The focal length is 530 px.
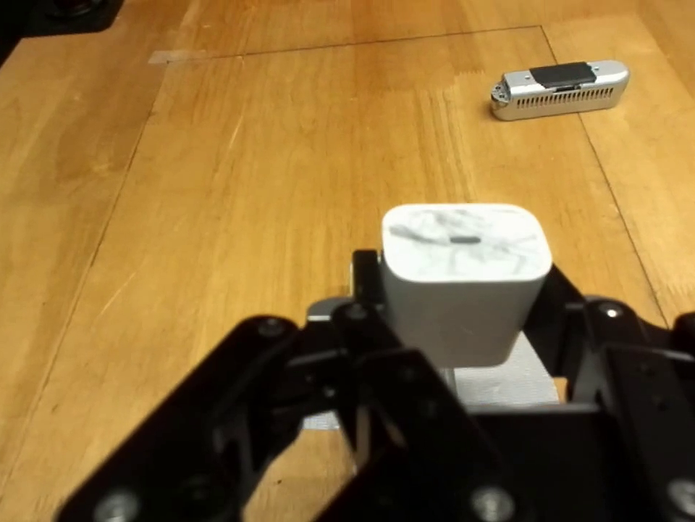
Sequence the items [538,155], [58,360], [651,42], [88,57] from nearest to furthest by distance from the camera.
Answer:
[58,360], [538,155], [651,42], [88,57]

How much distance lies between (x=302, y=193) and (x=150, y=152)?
12.1cm

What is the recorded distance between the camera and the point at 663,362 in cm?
10.1

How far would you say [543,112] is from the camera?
1.163ft

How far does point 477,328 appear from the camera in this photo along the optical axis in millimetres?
152

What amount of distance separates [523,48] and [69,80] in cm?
37.0

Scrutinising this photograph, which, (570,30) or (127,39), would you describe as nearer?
(570,30)

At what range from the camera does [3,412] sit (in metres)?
0.263

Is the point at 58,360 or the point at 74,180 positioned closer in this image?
the point at 58,360

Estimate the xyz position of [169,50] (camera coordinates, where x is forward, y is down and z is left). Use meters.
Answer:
(0.463, -0.181, 0.152)

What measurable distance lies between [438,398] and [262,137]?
31.6cm

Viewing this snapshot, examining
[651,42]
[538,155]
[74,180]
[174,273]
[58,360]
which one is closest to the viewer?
[58,360]

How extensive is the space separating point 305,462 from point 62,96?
36.4 cm

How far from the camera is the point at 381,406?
9.2 cm

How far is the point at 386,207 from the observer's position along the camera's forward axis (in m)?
0.322

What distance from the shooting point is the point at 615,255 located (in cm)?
28.2

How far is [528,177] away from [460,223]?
20.0cm

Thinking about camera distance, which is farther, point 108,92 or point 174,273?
point 108,92

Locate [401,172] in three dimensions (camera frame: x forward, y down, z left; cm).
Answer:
(33.9, -5.6, -3.5)

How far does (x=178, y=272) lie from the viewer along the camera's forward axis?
12.08 inches

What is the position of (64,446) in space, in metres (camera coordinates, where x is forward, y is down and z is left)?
(0.249, 0.086, 0.130)

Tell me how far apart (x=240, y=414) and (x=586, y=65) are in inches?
13.66

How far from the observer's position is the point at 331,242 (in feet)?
1.013
